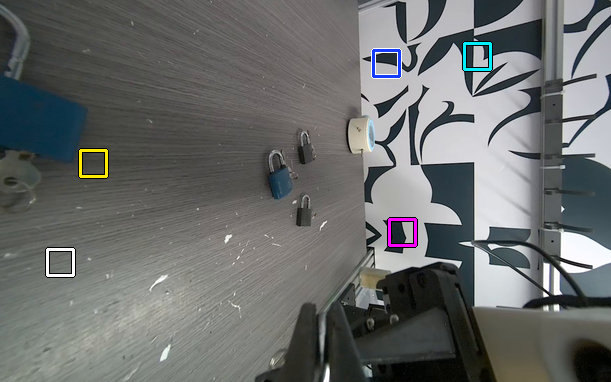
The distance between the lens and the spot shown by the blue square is 69.3 centimeters.
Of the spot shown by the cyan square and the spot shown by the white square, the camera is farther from the spot shown by the cyan square.
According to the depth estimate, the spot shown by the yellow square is 17.3 centimeters from the camera.
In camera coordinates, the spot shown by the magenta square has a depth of 72.5 centimeters.
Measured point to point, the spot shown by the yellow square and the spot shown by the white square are 6.3 centimeters apart.
